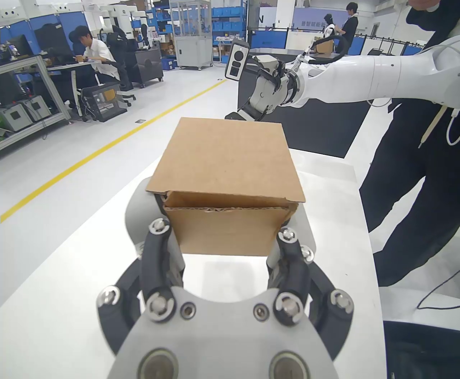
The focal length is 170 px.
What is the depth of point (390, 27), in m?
4.164
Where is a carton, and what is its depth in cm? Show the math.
Pixel: (225, 178)
Endpoints: (147, 184), (302, 189)
Apparent span = √((302 - 147)² + (189 - 184)²) = 155 px
True span ≈ 8.5 cm
Distance = focal length × true span / apparent span = 170 × 8.5 / 155 = 9.3 cm
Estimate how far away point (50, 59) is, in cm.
195.8
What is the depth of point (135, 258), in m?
0.325
